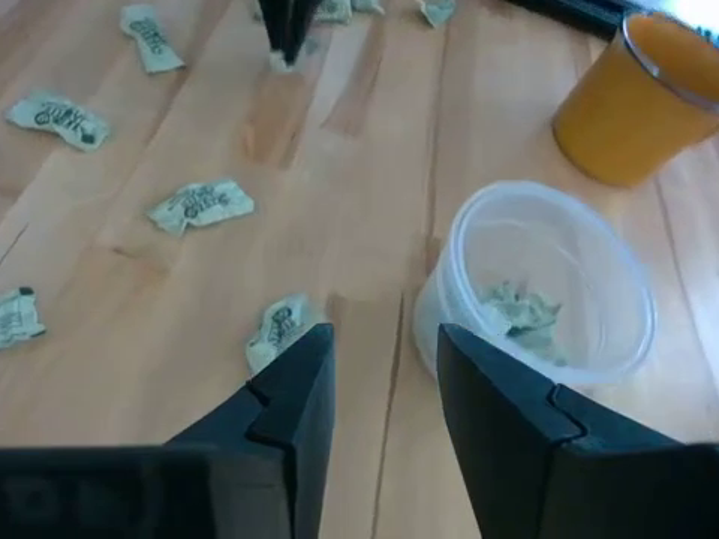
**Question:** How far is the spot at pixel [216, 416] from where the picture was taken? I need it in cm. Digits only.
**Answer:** 6.5

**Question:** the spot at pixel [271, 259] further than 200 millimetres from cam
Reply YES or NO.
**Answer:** YES

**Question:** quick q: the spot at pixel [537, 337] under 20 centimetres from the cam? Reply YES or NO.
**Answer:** NO

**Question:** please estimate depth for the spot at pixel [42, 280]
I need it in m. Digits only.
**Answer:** 0.239

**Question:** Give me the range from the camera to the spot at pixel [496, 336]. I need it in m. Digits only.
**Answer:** 0.200

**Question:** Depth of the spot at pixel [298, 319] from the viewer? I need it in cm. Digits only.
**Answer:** 26.4

